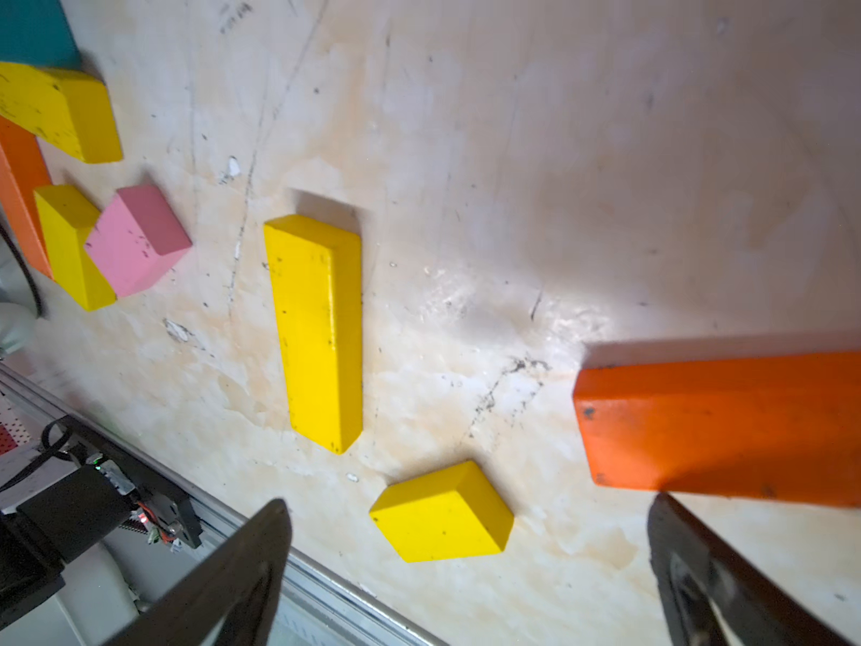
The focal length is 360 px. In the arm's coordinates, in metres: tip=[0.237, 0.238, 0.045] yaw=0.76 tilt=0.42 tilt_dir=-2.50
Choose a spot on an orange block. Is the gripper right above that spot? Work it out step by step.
Orange block: pixel (852, 429)
Spot straight below the gripper: (507, 430)
Error right in the image ≈ 0.075 m
Error up in the image ≈ 0.037 m
Image right, in the arm's axes = (cos(yaw), sin(yaw)) = (cos(0.76), sin(0.76)) = (0.725, 0.689)
Image up, in the arm's axes = (-sin(yaw), cos(yaw)) = (-0.689, 0.725)
Move = error right * image right + error up * image up = 0.075 * (0.725, 0.689) + 0.037 * (-0.689, 0.725) = (0.029, 0.078) m
Goal = tip + move = (0.237, 0.238) + (0.029, 0.078) = (0.266, 0.316) m
Distance to move = sqrt(0.029^2 + 0.078^2) = 0.083 m
Lined up (within 0.02 m)? 0.083 >= 0.02, so no
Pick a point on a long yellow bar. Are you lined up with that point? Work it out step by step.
Long yellow bar: pixel (313, 252)
Spot straight below the gripper: (507, 430)
Error right in the image ≈ -0.061 m
Error up in the image ≈ 0.056 m
Image right, in the arm's axes = (cos(yaw), sin(yaw)) = (cos(0.76), sin(0.76)) = (0.725, 0.689)
Image up, in the arm's axes = (-sin(yaw), cos(yaw)) = (-0.689, 0.725)
Move = error right * image right + error up * image up = -0.061 * (0.725, 0.689) + 0.056 * (-0.689, 0.725) = (-0.083, -0.001) m
Goal = tip + move = (0.237, 0.238) + (-0.083, -0.001) = (0.154, 0.237) m
Distance to move = sqrt((-0.083)^2 + (-0.001)^2) = 0.083 m
Lined up (within 0.02 m)? 0.083 >= 0.02, so no
